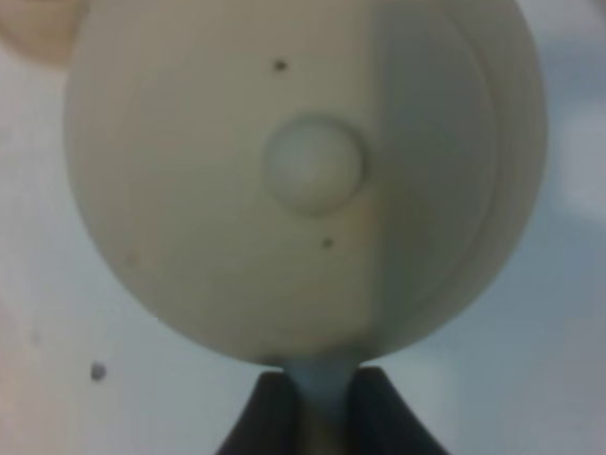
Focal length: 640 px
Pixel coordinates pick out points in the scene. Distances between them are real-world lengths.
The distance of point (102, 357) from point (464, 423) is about 15.8 cm.
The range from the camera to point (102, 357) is 25.4 cm.
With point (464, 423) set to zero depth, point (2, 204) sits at -3.8 cm.
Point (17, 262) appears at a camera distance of 24.9 cm.
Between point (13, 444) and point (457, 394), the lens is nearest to point (13, 444).
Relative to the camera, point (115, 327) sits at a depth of 25.6 cm.
